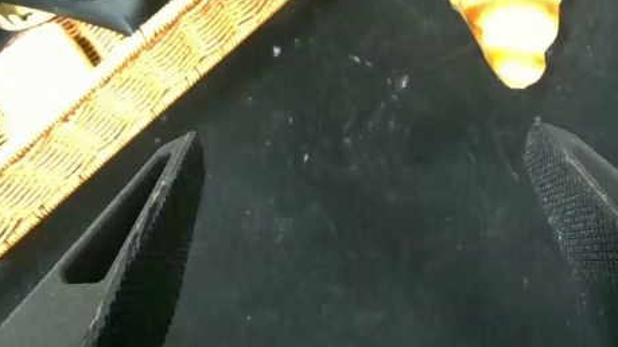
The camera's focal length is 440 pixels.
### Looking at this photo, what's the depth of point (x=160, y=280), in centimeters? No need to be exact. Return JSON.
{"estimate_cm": 9}

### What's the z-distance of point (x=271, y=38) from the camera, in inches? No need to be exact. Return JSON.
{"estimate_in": 12}

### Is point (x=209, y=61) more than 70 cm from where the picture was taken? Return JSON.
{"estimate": false}

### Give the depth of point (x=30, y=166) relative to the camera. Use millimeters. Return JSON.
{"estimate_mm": 258}

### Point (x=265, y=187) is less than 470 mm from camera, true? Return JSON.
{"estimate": true}

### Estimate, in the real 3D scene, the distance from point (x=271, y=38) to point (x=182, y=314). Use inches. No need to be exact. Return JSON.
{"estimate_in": 8}

